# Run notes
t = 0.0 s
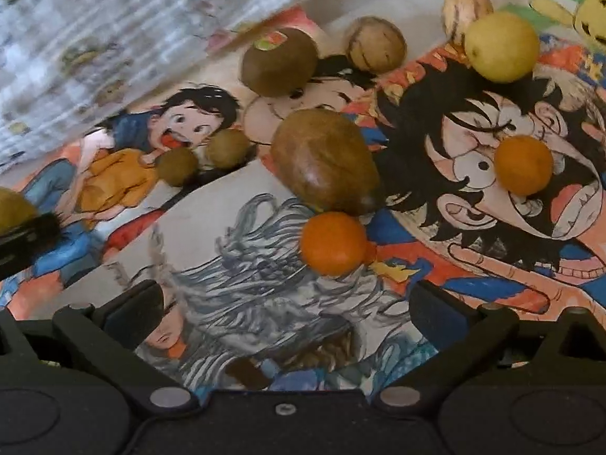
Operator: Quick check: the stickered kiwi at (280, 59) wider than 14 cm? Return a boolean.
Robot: False
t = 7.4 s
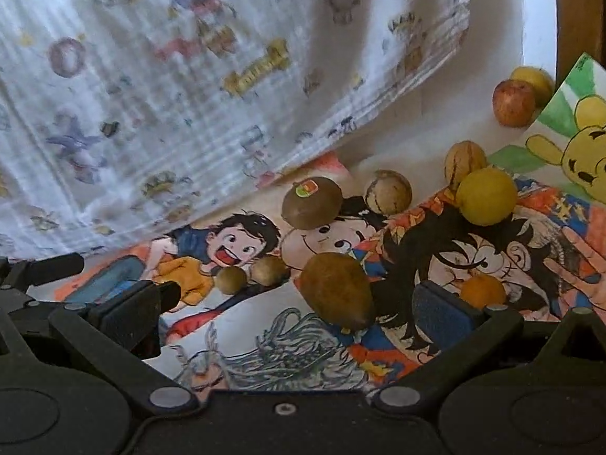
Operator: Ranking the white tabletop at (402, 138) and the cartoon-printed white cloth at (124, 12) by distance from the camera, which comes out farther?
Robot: The white tabletop
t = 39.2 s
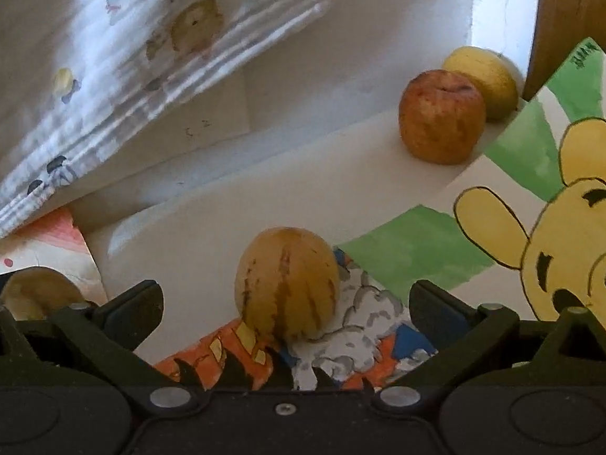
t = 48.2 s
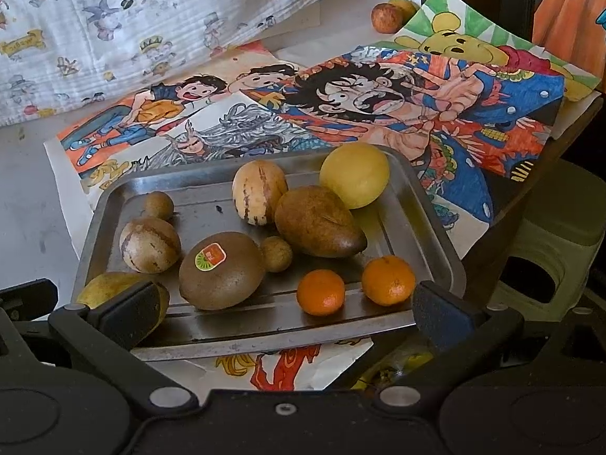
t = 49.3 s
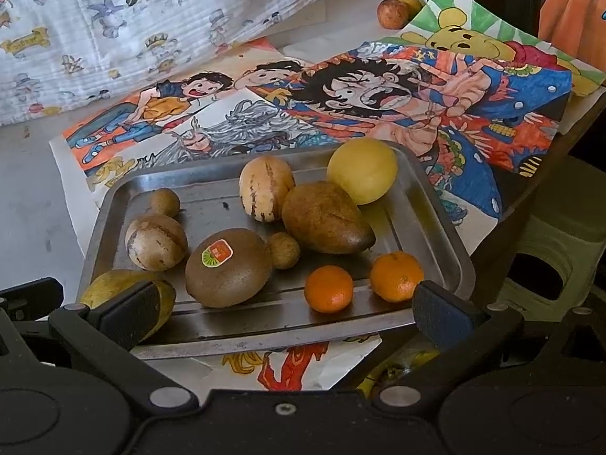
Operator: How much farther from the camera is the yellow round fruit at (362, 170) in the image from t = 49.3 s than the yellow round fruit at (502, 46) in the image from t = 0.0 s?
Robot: 7.3 cm
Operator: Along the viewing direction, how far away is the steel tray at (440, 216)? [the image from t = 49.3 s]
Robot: 29.8 cm
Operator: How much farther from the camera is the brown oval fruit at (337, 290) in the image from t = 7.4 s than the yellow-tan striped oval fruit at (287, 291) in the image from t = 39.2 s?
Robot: 12.9 cm
